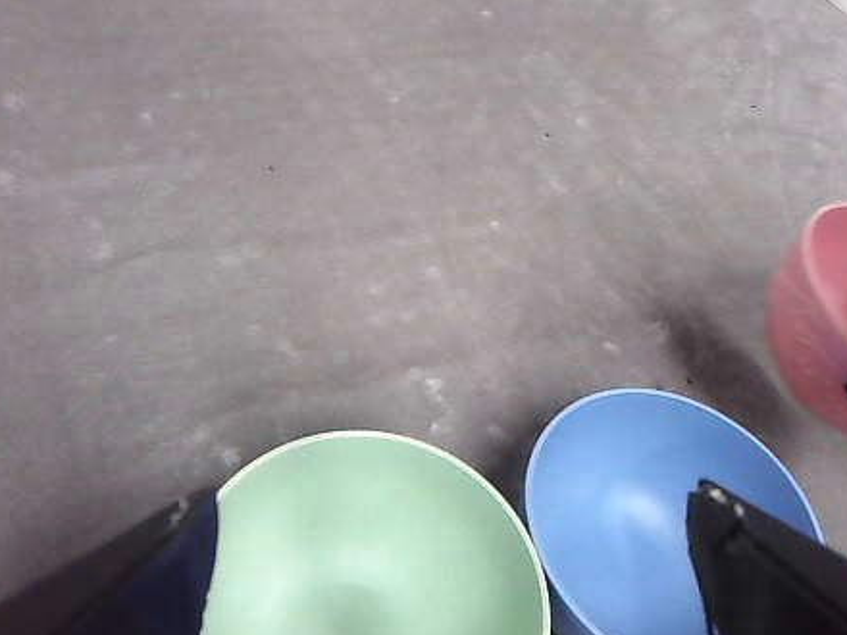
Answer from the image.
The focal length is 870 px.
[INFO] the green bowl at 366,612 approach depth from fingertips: 231 mm
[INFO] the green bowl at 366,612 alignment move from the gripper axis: 42 mm to the left / 199 mm down
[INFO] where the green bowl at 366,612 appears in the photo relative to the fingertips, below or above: below
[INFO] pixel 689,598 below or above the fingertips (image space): below
